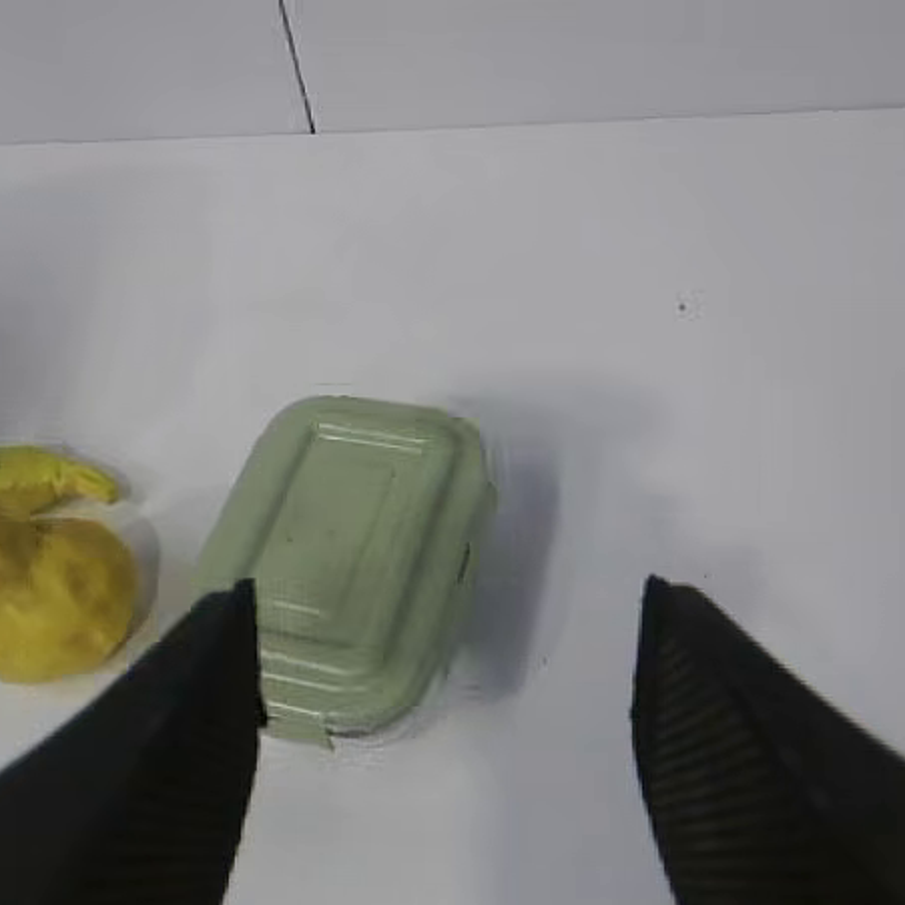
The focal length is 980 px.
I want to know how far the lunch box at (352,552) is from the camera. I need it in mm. 379
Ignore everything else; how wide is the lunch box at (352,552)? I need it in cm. 10.7
